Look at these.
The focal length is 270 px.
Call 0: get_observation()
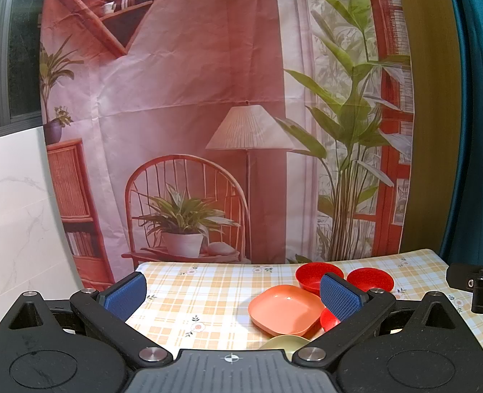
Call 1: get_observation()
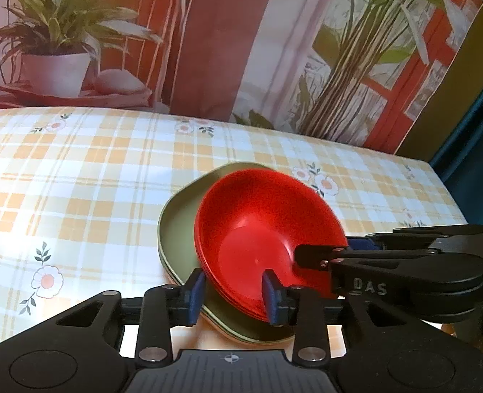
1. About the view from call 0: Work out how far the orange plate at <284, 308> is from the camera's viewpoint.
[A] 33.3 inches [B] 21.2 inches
[B] 21.2 inches
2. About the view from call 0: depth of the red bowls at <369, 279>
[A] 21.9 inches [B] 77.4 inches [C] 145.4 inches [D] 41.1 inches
[A] 21.9 inches
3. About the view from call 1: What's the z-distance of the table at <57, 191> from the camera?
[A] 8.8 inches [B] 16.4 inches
[A] 8.8 inches
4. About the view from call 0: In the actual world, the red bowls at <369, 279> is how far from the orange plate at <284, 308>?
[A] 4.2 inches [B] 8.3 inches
[B] 8.3 inches
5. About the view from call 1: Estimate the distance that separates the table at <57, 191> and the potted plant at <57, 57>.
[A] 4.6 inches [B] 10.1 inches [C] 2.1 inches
[B] 10.1 inches
